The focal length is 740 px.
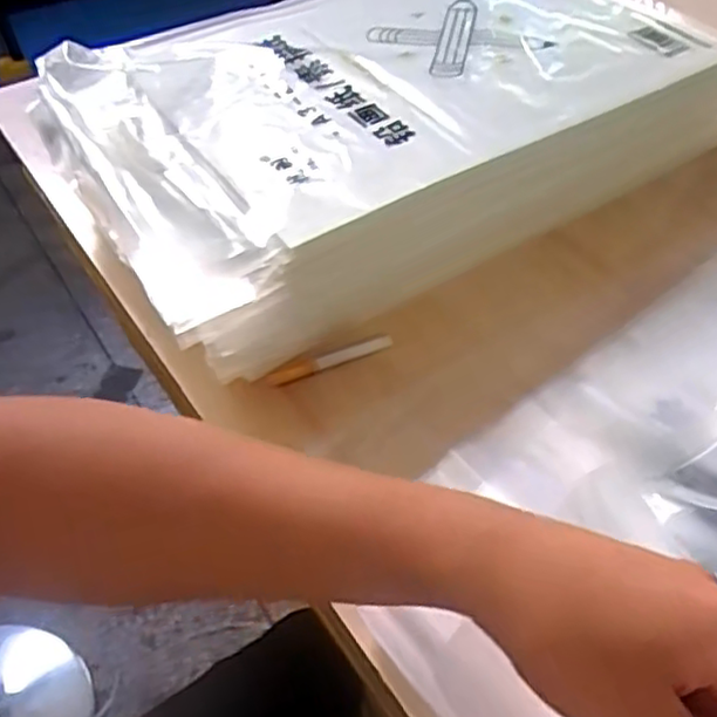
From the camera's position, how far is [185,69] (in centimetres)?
57.4

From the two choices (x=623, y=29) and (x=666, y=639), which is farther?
(x=623, y=29)

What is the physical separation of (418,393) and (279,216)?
0.456 ft

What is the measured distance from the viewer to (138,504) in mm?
283

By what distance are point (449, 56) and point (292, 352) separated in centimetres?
27.7

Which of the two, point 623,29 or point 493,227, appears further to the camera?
point 623,29

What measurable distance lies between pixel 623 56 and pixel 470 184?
21.1cm

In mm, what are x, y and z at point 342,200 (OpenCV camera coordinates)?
(-10, -97, 456)

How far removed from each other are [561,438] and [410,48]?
349 millimetres

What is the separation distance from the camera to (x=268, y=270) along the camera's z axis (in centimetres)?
43.8

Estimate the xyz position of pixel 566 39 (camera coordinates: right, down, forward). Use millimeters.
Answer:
(173, -267, 599)

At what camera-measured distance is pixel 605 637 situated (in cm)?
24.8

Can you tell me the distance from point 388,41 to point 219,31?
0.14 m

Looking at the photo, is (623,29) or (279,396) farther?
(623,29)

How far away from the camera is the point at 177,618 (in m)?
1.18

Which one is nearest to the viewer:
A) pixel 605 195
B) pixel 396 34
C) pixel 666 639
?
pixel 666 639

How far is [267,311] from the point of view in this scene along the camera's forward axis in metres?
0.45

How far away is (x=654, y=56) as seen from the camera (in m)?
0.58

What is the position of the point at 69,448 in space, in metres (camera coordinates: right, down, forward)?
(-0.110, 0.034, 0.295)

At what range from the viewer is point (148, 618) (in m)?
1.18

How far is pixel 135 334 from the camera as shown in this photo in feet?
1.78

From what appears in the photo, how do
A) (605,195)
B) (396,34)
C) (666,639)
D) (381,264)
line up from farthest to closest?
(396,34) → (605,195) → (381,264) → (666,639)
